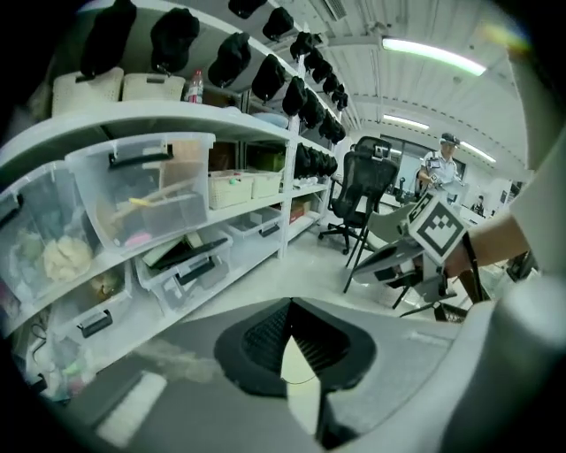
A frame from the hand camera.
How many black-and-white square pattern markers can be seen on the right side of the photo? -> There is one black-and-white square marker.
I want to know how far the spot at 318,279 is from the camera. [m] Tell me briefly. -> The z-distance from the camera to the spot at 318,279 is 1.069 m.
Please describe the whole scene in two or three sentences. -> A wide-angle view shows a bright white room with long shelves on the left, holding clear plastic bins and pale baskets, with rows of dark caps above. A black chair stands near the far end of the shelves, and a person in a cap and patterned shirt is further back on the right. Dark gripper jaws are in the foreground, and an arm and a black-and-white square marker are at the right.
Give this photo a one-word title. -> Workshop
